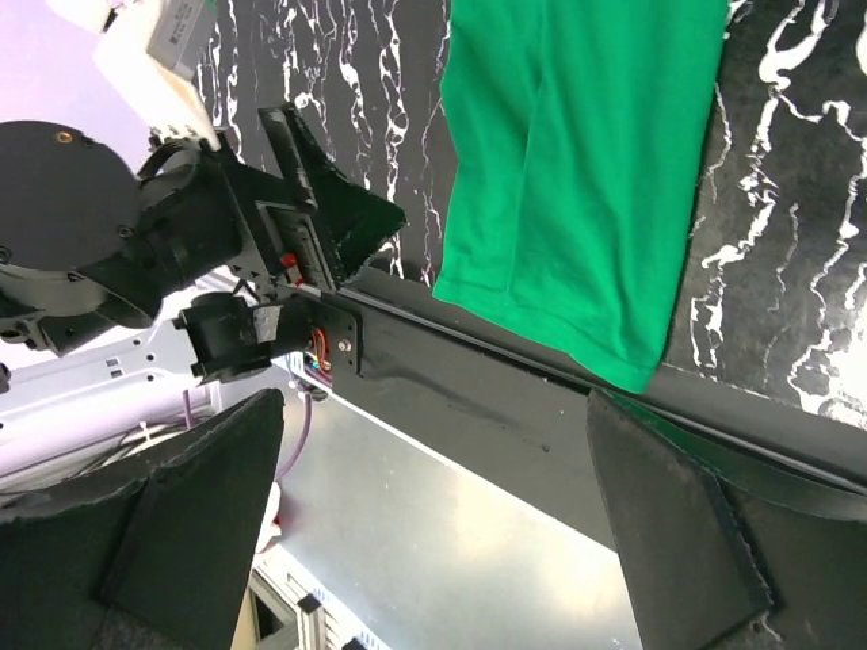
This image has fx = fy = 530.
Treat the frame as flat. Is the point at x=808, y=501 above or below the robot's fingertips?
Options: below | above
below
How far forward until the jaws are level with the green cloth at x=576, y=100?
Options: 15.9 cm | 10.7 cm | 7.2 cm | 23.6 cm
23.6 cm
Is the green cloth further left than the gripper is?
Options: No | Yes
No
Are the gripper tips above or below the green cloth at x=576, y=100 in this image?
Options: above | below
below
